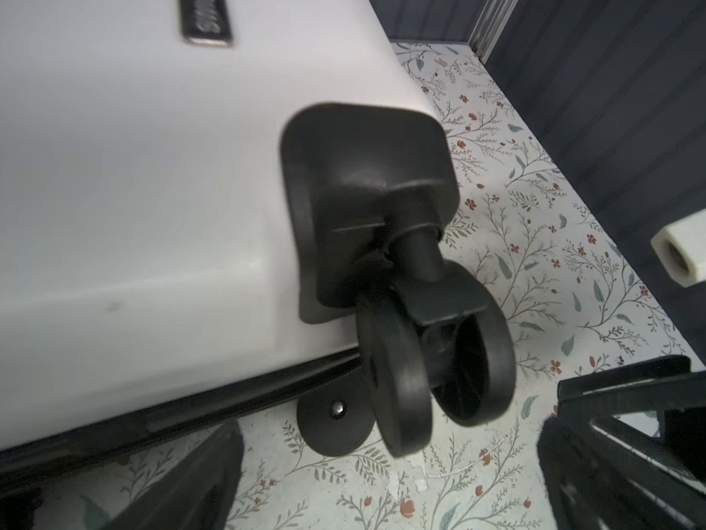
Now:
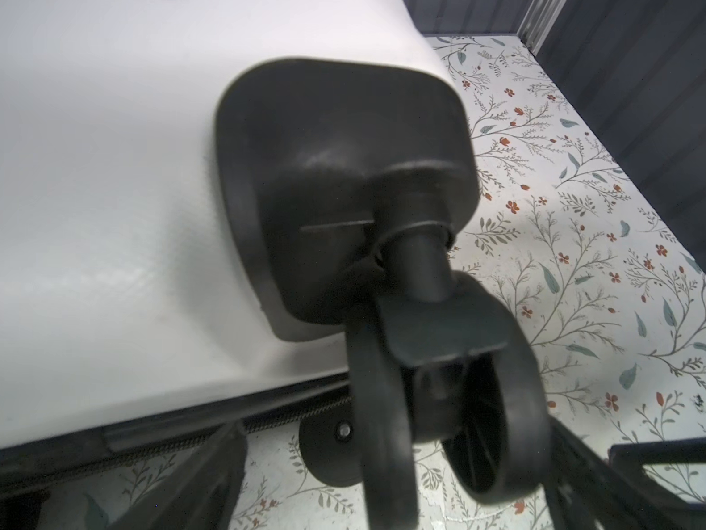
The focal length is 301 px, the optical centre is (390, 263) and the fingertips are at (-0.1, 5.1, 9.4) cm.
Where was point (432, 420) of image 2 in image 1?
[434, 369]
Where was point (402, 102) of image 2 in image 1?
[405, 136]
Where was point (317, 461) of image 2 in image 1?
[315, 436]
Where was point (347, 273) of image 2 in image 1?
[357, 265]
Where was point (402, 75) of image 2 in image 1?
[405, 115]
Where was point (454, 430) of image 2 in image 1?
[447, 376]
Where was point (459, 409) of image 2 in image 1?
[451, 360]
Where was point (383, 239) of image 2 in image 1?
[393, 237]
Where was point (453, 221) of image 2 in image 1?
[442, 222]
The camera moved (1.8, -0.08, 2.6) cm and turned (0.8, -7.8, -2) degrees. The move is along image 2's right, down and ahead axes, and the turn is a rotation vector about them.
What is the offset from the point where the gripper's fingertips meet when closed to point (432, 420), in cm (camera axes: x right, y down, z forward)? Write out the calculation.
In image 1: (434, 369)
Lens distortion: small
Without the rotation = (434, 369) rotated by (-0.8, 7.8, 2) degrees = (473, 379)
Disparity in x = 473 - 432 = 41 px
Pixels from centre = 473 - 390 = 83 px
Depth = (focal length · move right - pixels from centre · move ahead) / disparity = (301 · 1.8 - 83 · 2.6) / 41 = (541.8 - 215.8) / 41 = 326 / 41 = 8.0 cm
Right of the camera ≈ 1.1 cm
Down from the camera ≈ 3.9 cm
From the fingertips = (right, down, depth) - fingertips = (1.1, 3.9, 8.0) - (-0.1, 5.1, 9.4) = (1.2, -1.2, -1.4) cm
Between the fingers? maybe
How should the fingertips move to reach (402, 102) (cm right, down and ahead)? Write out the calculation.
In image 1: (405, 136)
Lens distortion: small
Without the rotation = (405, 136) rotated by (-0.8, 7.8, 2) degrees = (451, 140)
Disparity in x = 451 - 402 = 49 px
Pixels from centre = 451 - 390 = 61 px
Depth = (focal length · move right - pixels from centre · move ahead) / disparity = (301 · 1.8 - 61 · 2.6) / 49 = (541.8 - 158.6) / 49 = 383.2 / 49 = 7.8 cm
Right of the camera ≈ 0.3 cm
Down from the camera ≈ -3.9 cm
From the fingertips = (right, down, depth) - fingertips = (0.3, -3.9, 7.8) - (-0.1, 5.1, 9.4) = (0.4, -9.0, -1.6) cm
Between the fingers? no
